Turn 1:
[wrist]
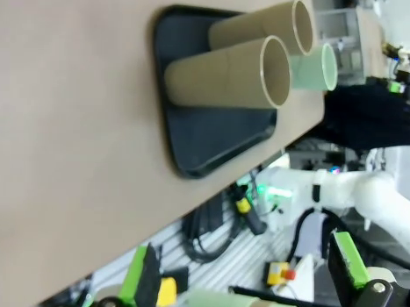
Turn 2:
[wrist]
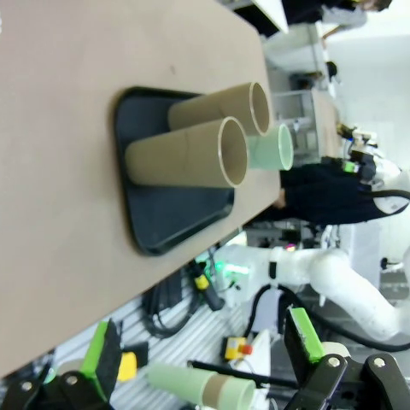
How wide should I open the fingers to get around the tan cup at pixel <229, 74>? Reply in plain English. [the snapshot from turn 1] I'd estimate 7.5 centimetres.
